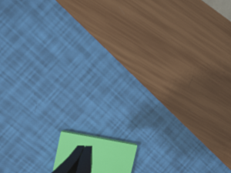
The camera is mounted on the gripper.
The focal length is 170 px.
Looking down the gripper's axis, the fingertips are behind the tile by 4.8 cm.
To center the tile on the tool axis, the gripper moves 0.9 cm to the right and 4.5 cm down.
